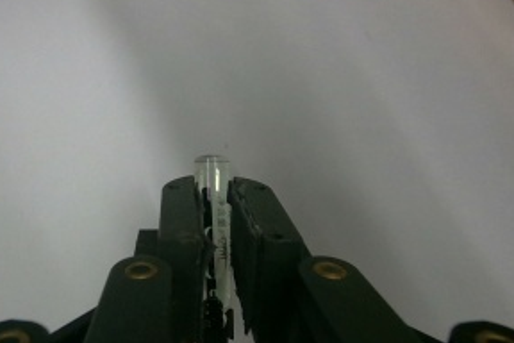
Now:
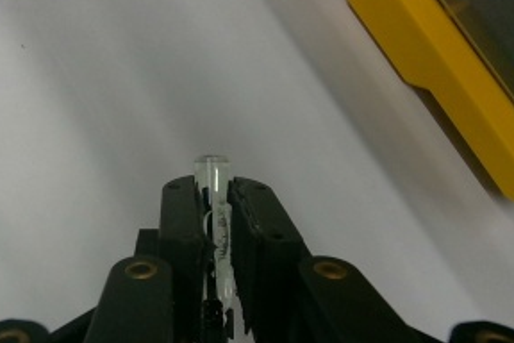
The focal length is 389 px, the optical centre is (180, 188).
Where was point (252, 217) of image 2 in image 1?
on the gripper
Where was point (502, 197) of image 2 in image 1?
out of view
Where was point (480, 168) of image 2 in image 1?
out of view
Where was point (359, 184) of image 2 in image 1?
out of view
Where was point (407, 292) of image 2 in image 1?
out of view
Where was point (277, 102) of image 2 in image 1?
out of view
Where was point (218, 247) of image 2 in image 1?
moved
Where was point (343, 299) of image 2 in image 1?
on the gripper
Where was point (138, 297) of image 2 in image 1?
on the gripper
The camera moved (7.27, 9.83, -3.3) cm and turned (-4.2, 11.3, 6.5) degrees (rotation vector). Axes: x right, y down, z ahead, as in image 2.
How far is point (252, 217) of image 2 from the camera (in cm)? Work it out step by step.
In image 1: it moves with the camera, so can't triangulate
Depth by eye ≈ 8.6 cm
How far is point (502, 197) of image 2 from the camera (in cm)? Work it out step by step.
In image 1: out of view, so can't triangulate
Depth by eye ≈ 18.2 cm
